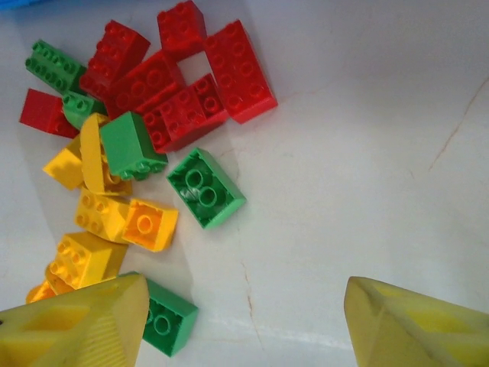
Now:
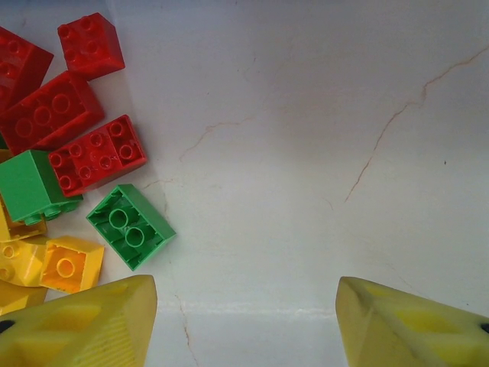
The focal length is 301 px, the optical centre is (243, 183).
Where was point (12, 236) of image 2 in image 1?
[106, 191]
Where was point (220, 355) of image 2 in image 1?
[283, 329]
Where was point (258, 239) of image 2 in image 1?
[329, 209]
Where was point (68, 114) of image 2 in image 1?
[159, 86]
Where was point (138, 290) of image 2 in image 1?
on the gripper
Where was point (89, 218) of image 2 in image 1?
[169, 178]
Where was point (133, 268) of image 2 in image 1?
[203, 227]
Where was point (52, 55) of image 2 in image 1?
[149, 43]
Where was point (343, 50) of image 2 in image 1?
[428, 12]
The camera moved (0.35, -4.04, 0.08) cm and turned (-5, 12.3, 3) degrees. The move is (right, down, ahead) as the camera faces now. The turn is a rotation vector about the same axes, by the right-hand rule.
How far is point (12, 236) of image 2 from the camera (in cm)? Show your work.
Match in image 1: (106, 191)
Lens distortion: small
Corrected for the turn = (106, 191) rotated by (5, -12.3, -3) degrees = (18, 174)
Disparity in y = 174 − 236 = -62 px
Pixels from centre = 174 − 183 = -9 px
Depth = (focal length × move down − pixels from centre × move ahead) / disparity = (301 × (-4.04) − (-9) × 0.08) / (-62) = (-1216.04 − (-0.72)) / (-62) = -1215.32 / (-62) = 19.6 cm
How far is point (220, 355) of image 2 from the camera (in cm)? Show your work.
Match in image 1: (283, 329)
Lens distortion: small
Corrected for the turn = (283, 329) rotated by (5, -12.3, -3) degrees = (224, 296)
Disparity in y = 296 − 355 = -59 px
Pixels from centre = 296 − 183 = 113 px
Depth = (focal length × move down − pixels from centre × move ahead) / disparity = (301 × (-4.04) − 113 × 0.08) / (-59) = (-1216.04 − 9.04) / (-59) = -1225.08 / (-59) = 20.8 cm
